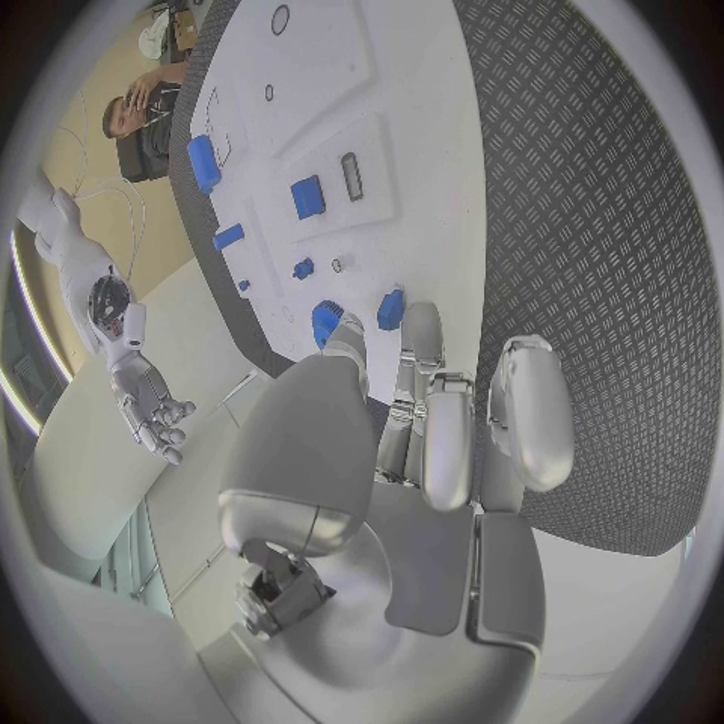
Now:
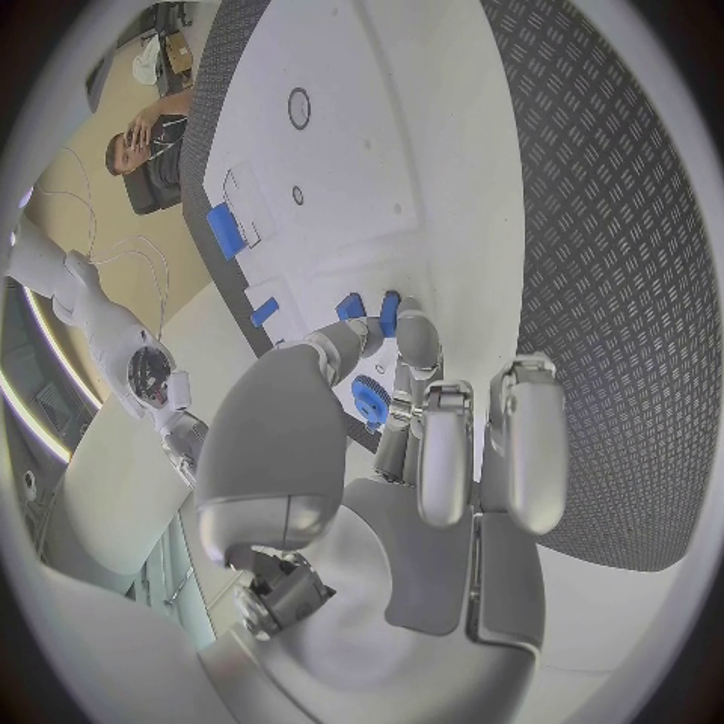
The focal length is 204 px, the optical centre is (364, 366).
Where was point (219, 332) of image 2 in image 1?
[197, 311]
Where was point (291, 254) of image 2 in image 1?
[259, 165]
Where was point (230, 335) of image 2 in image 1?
[207, 316]
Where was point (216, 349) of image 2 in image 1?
[192, 328]
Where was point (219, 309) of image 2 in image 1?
[198, 288]
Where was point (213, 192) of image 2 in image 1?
[197, 130]
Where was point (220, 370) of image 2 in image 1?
[196, 351]
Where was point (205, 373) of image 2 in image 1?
[180, 353]
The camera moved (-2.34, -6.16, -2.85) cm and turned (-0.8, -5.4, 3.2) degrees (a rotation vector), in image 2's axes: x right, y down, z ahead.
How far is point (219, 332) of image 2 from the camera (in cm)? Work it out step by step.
Match in image 1: (197, 311)
Lens distortion: too large to triangulate
Depth ≈ 123.4 cm
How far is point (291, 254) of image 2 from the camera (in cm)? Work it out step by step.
Match in image 1: (259, 165)
Lens distortion: too large to triangulate
Depth ≈ 17.5 cm
